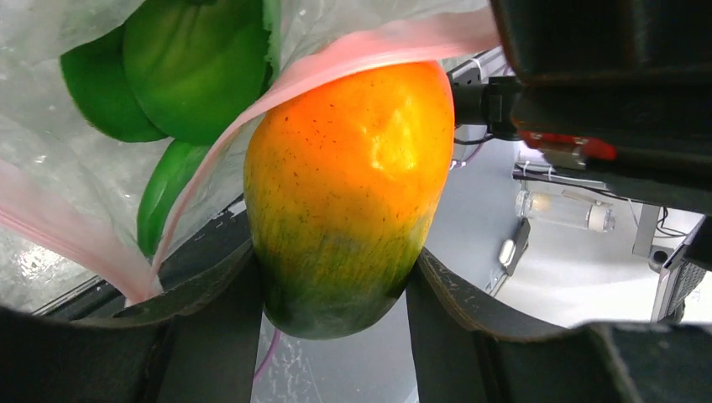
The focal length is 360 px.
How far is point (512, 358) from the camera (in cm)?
4.8
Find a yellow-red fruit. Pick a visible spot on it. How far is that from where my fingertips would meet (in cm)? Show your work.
Where the fingertips would meet: at (340, 246), depth ≈ 14.9 cm
Yellow-red fruit: at (344, 185), depth ≈ 9.0 cm
Ahead = object depth - fingertip depth = 9.0 - 14.9 = -5.9 cm
Right of the fingertips ≈ 0.4 cm
Down from the fingertips ≈ -2.2 cm
Distance = sqrt(ahead^2 + right^2 + down^2) = sqrt((-5.9)^2 + 0.4^2 + (-2.2)^2) = 6.3 cm
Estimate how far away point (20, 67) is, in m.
0.223
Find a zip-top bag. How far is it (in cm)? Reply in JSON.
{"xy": [59, 168], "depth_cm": 24.4}
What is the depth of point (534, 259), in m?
1.170
